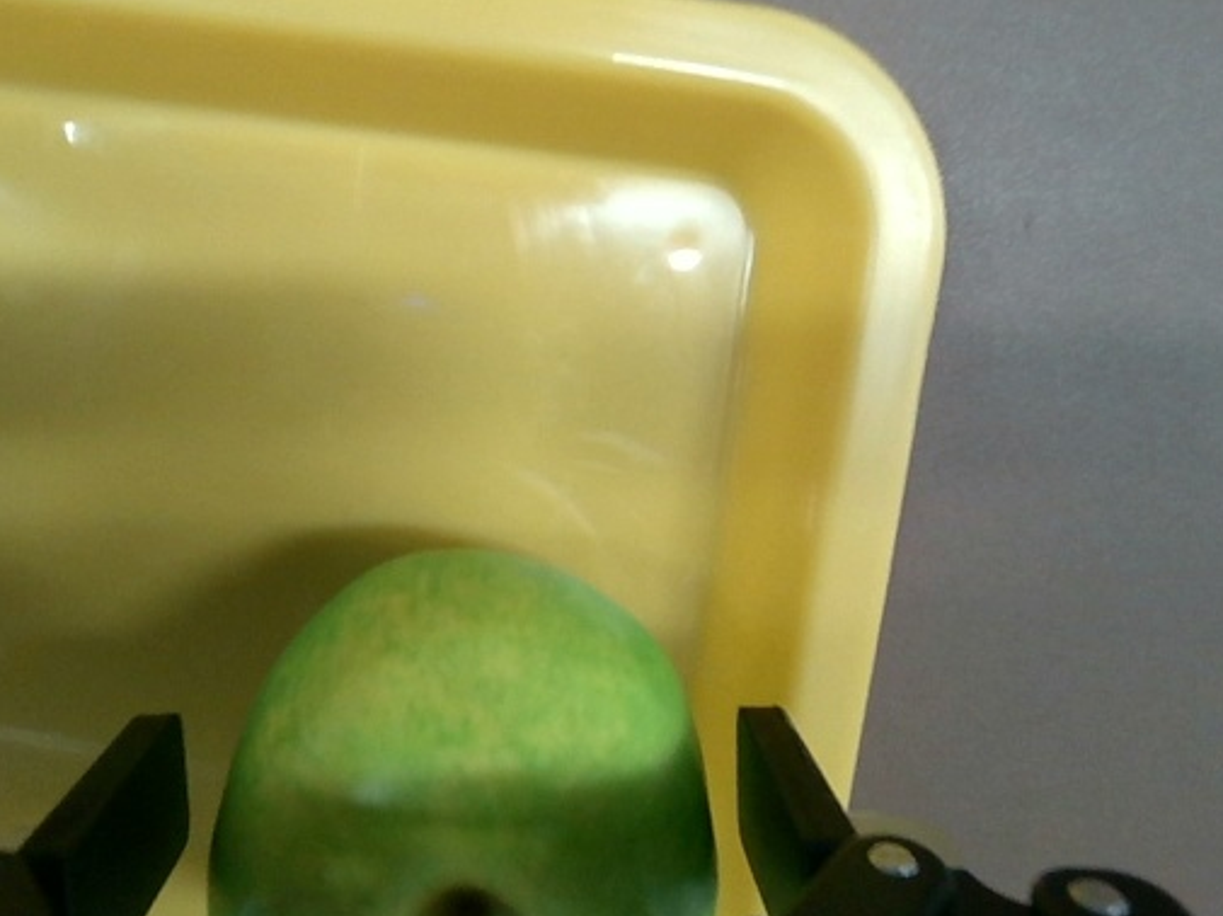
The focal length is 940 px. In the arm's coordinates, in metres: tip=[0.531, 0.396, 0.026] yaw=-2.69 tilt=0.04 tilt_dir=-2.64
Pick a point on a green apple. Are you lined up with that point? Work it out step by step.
Green apple: pixel (463, 701)
Spot straight below the gripper: (462, 728)
Offset right in the picture: about 0.001 m
Offset up in the picture: about 0.021 m
Picture right, in the arm's axes = (cos(yaw), sin(yaw)) = (cos(-2.69), sin(-2.69)) = (-0.900, -0.436)
Picture up, in the arm's axes = (-sin(yaw), cos(yaw)) = (0.436, -0.900)
Move = offset right * picture right + offset up * picture up = 0.001 * (-0.900, -0.436) + 0.021 * (0.436, -0.900) = (0.008, -0.019) m
Target = tip + move = (0.531, 0.396) + (0.008, -0.019) = (0.539, 0.377) m
Distance to move = sqrt(0.008^2 + (-0.019)^2) = 0.021 m
Lined up (within 0.02 m)? 0.021 >= 0.02, so no
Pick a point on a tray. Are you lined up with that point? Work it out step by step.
Tray: pixel (228, 287)
Spot straight below the gripper: (462, 728)
Offset right in the picture: about -0.042 m
Offset up in the picture: about 0.077 m
Picture right, in the arm's axes = (cos(yaw), sin(yaw)) = (cos(-2.69), sin(-2.69)) = (-0.900, -0.436)
Picture up, in the arm's axes = (-sin(yaw), cos(yaw)) = (0.436, -0.900)
Move = offset right * picture right + offset up * picture up = -0.042 * (-0.900, -0.436) + 0.077 * (0.436, -0.900) = (0.071, -0.051) m
Target = tip + move = (0.531, 0.396) + (0.071, -0.051) = (0.602, 0.345) m
Distance to move = sqrt(0.071^2 + (-0.051)^2) = 0.087 m
Lined up (within 0.02 m)? 0.087 >= 0.02, so no
